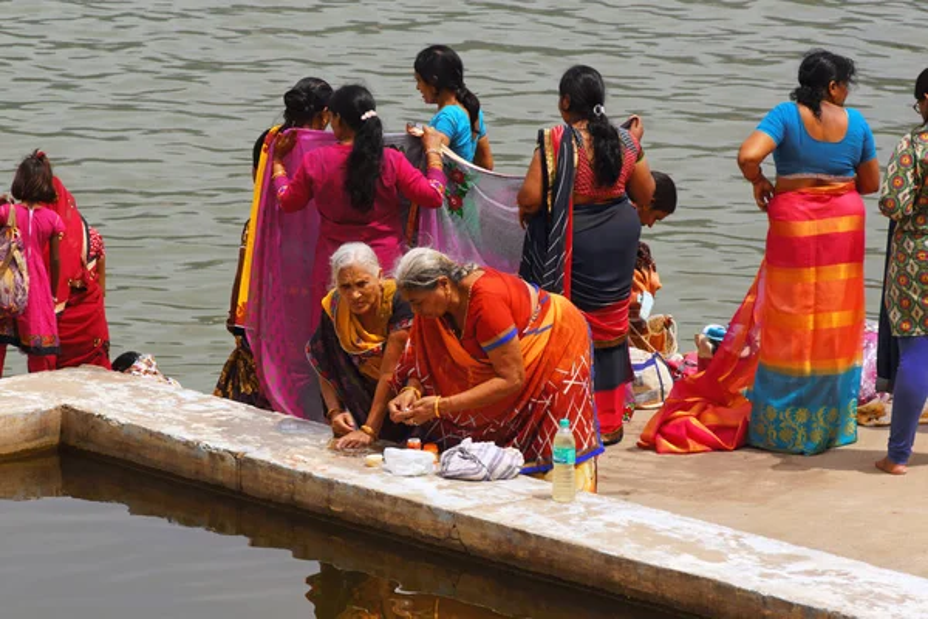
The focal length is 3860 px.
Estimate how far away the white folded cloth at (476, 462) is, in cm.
1417.2
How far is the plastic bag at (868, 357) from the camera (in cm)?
1768.7
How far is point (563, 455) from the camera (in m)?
13.594
